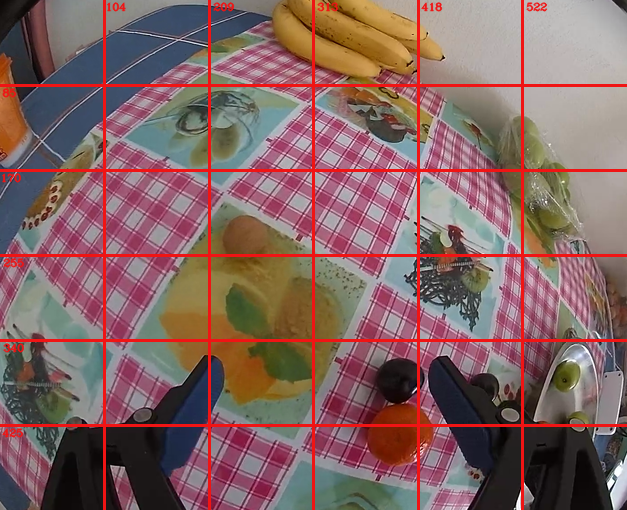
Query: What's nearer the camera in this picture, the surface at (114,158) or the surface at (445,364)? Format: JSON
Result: {"answer": "surface at (445,364)"}
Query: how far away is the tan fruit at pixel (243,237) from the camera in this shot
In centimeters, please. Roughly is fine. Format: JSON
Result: {"answer_cm": 15}
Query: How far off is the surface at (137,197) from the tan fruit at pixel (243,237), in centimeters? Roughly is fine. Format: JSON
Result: {"answer_cm": 10}
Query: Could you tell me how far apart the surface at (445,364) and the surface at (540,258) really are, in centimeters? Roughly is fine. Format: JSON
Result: {"answer_cm": 28}
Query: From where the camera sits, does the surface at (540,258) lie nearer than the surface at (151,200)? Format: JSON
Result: {"answer": false}
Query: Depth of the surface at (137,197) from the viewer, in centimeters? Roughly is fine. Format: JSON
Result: {"answer_cm": 17}
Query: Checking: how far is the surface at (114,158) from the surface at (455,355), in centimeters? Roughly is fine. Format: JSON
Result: {"answer_cm": 32}
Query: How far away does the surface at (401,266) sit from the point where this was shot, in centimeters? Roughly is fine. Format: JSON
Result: {"answer_cm": 19}
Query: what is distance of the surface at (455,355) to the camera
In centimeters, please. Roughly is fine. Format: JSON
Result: {"answer_cm": 18}
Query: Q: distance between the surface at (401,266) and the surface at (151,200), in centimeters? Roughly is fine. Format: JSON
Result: {"answer_cm": 19}
